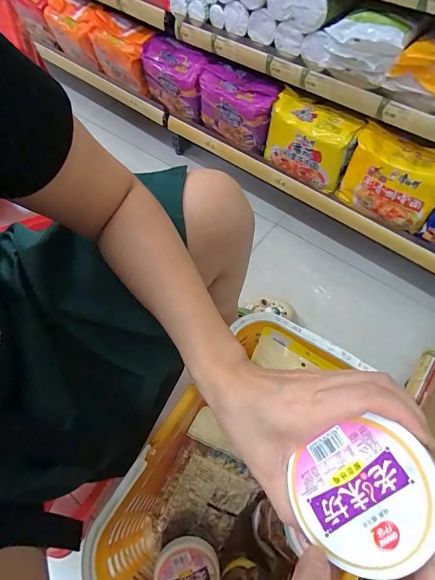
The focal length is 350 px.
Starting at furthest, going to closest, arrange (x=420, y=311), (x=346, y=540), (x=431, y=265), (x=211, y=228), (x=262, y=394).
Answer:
(x=420, y=311) → (x=431, y=265) → (x=211, y=228) → (x=262, y=394) → (x=346, y=540)

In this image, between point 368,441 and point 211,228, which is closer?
point 368,441

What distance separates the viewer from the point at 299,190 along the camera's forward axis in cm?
85.5

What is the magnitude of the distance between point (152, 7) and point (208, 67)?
0.182m

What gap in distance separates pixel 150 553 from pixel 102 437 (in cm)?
28.1

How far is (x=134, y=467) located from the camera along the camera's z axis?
45.5cm

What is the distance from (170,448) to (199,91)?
2.571ft

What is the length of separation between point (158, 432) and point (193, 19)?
851 millimetres

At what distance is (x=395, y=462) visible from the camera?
20.3 centimetres

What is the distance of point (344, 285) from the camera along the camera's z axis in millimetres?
928

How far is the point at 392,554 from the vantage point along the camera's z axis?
18.6 centimetres

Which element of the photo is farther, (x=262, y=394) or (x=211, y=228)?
(x=211, y=228)

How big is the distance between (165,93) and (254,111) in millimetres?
296

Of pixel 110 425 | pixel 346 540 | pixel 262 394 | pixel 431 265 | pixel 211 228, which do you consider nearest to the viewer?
pixel 346 540

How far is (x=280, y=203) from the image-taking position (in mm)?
1005

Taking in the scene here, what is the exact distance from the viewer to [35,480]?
1.194 feet

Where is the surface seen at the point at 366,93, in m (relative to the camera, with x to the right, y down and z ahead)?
(0.287, -0.379, 0.667)

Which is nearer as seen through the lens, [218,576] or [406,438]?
[406,438]

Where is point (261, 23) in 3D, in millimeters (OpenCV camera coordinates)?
(89, -543, 705)

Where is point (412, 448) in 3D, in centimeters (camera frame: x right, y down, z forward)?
(11.3, 9.2, 20.1)

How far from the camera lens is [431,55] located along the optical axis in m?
0.555

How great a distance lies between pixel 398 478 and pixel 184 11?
0.941 metres

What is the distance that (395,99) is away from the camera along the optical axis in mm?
640
